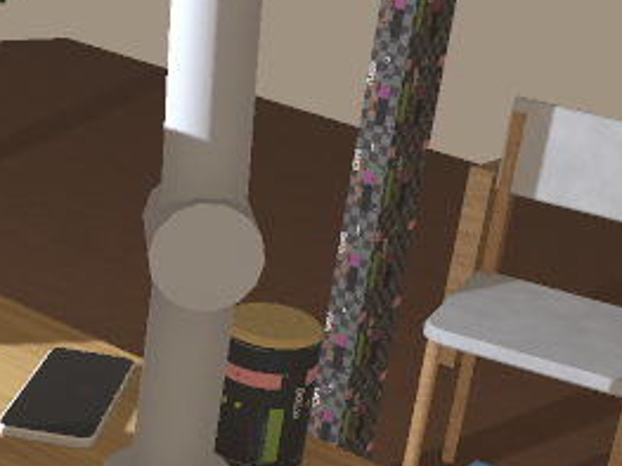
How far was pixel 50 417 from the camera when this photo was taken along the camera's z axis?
0.884 meters

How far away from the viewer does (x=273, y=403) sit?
83.2 cm

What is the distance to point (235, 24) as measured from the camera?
66.8 centimetres

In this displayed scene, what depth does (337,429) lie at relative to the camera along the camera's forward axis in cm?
229.9

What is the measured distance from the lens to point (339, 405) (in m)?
2.286
